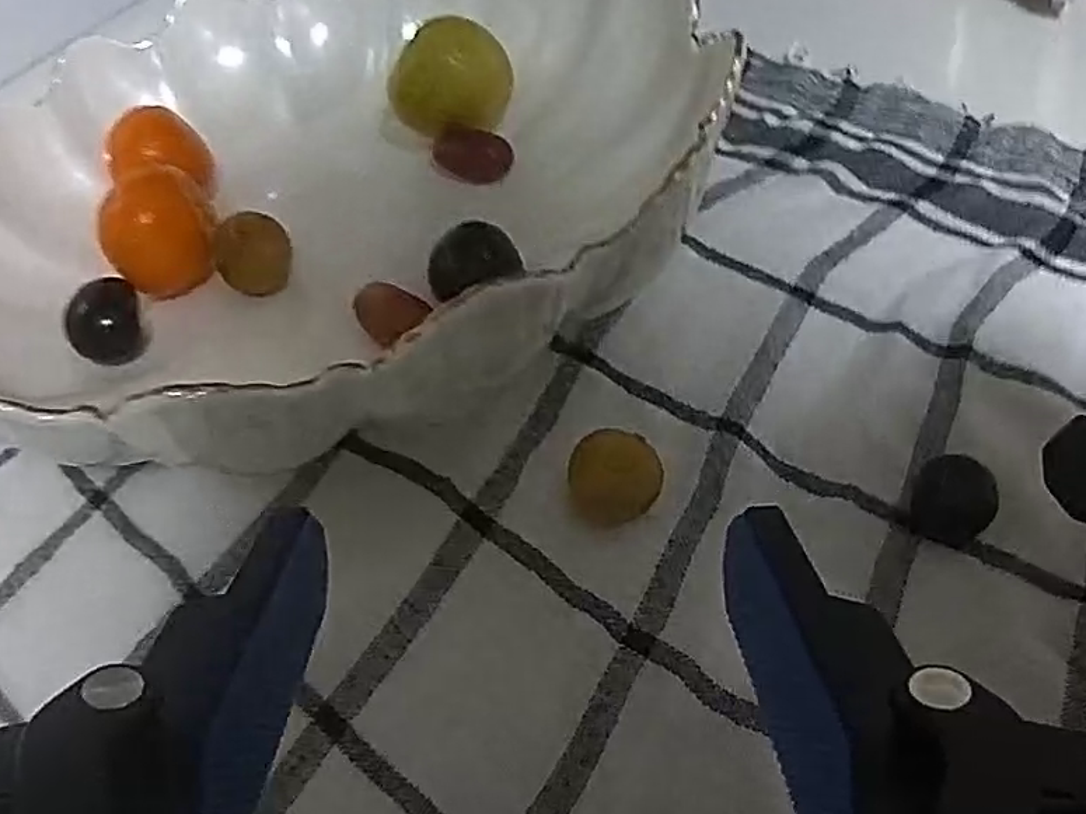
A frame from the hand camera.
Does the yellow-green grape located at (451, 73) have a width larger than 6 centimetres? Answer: No.
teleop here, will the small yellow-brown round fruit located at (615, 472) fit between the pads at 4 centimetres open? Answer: Yes.
